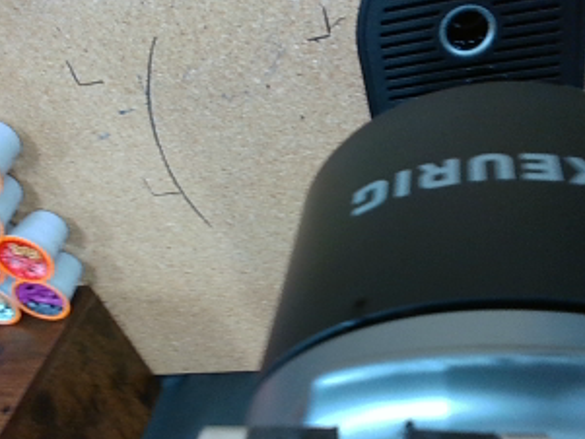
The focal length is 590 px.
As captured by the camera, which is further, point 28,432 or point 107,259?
point 107,259

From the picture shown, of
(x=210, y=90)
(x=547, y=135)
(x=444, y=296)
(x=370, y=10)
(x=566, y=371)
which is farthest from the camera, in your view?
(x=210, y=90)

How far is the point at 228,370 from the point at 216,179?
24.8 centimetres

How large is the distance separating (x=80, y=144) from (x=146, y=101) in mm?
72

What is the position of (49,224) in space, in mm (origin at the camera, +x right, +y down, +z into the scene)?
(-198, 4, 492)

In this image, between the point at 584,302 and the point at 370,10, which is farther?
the point at 370,10

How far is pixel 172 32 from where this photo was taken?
378 mm

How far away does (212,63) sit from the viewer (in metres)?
0.387

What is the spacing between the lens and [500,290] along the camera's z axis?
0.103m

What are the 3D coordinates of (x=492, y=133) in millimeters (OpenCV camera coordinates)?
(46, -20, 138)

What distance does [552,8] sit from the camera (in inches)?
11.75

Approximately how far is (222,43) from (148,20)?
4.8 centimetres

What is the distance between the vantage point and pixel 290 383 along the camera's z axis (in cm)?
11.1

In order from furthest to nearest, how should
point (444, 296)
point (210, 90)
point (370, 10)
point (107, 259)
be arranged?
1. point (107, 259)
2. point (210, 90)
3. point (370, 10)
4. point (444, 296)

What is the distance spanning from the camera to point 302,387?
0.345 feet

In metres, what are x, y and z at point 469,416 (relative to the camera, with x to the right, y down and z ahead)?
(0.025, 0.028, 0.085)

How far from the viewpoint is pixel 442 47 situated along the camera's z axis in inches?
12.67

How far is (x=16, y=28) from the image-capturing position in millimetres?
395

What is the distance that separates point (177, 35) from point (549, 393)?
34.4cm

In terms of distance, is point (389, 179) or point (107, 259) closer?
point (389, 179)

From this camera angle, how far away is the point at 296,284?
14.1 cm

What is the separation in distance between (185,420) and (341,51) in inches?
15.88

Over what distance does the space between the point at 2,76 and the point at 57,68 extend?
0.044 m
